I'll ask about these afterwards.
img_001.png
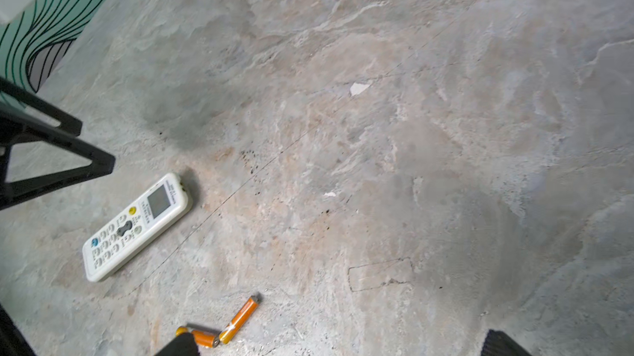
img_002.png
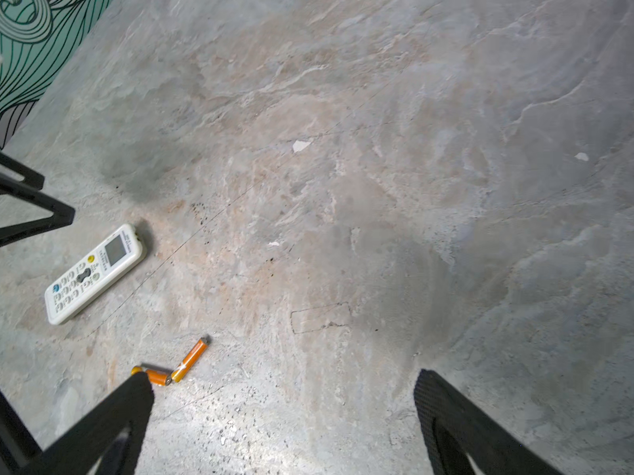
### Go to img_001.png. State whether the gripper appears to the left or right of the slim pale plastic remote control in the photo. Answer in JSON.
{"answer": "right"}

